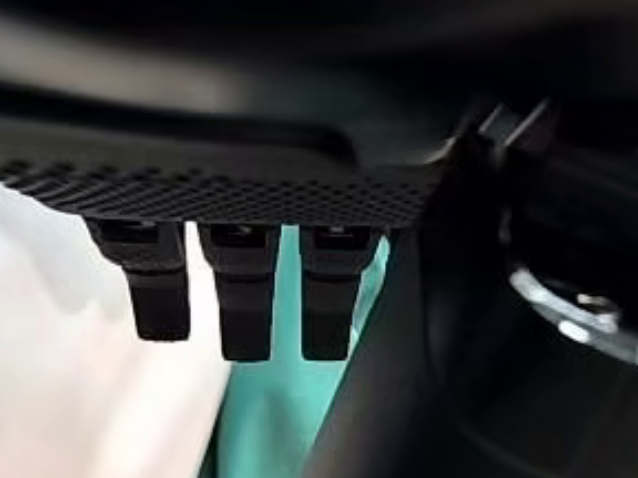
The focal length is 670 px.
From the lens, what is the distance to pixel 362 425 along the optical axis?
6.1 cm

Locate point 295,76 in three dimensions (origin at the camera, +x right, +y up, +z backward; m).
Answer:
(-0.002, 0.012, -0.053)

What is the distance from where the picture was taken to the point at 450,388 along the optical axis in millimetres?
53

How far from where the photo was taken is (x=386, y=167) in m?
0.068

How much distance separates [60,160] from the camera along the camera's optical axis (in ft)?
0.224

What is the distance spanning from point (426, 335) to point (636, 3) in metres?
0.027

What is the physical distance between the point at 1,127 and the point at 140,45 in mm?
18

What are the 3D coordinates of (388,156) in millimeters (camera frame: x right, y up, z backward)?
(6, 7, -63)

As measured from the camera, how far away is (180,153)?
0.064 m

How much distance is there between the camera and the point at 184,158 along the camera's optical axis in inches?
2.57

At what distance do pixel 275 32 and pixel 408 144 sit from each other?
0.053 feet

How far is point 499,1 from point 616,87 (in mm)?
13

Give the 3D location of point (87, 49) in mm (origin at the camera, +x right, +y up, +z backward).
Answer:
(-17, 14, -52)

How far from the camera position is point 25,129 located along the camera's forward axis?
0.061 meters

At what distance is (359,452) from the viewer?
6.0cm

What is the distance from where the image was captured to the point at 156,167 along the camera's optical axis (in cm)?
7.0
